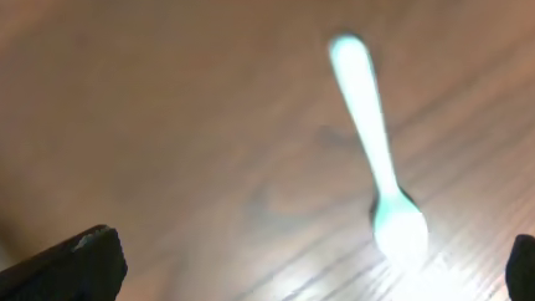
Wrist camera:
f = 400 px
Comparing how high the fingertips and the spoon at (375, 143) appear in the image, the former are lower.
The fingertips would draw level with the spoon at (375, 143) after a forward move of 16 cm.
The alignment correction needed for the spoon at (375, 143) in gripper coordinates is 4 cm right and 5 cm down.
